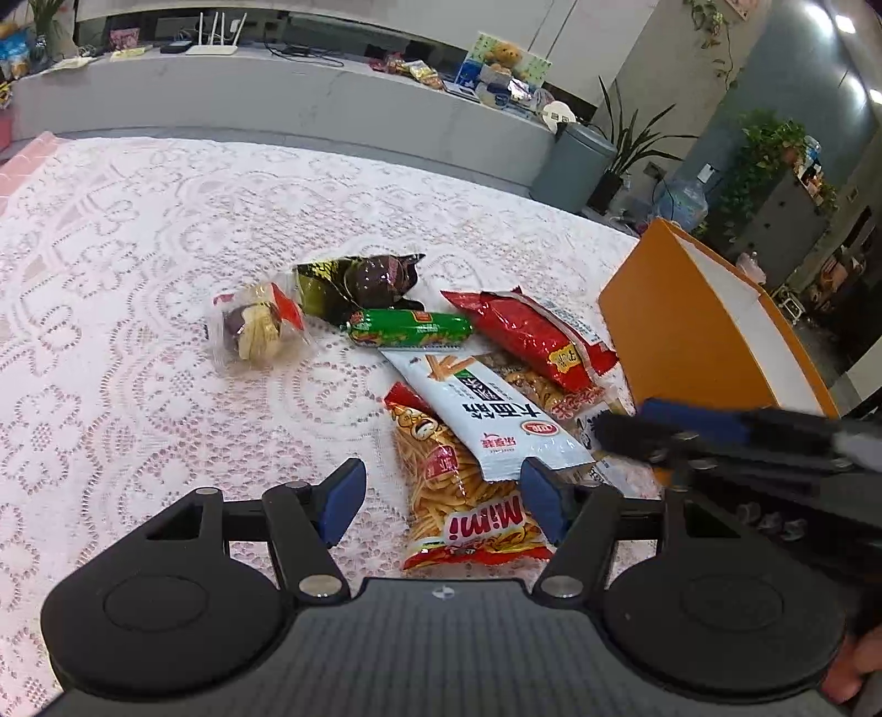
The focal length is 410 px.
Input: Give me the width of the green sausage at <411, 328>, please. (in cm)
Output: About 2.6 centimeters, judging by the image.
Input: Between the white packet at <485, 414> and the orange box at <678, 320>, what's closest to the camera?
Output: The white packet is closer to the camera.
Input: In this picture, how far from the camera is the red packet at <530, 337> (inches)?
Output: Approximately 10.7 inches.
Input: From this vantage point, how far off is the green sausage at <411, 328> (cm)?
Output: About 26.7 centimeters.
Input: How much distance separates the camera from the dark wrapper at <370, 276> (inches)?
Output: It's about 10.7 inches away.
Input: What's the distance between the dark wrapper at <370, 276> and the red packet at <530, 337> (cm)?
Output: Straight line: 11.6 centimeters.
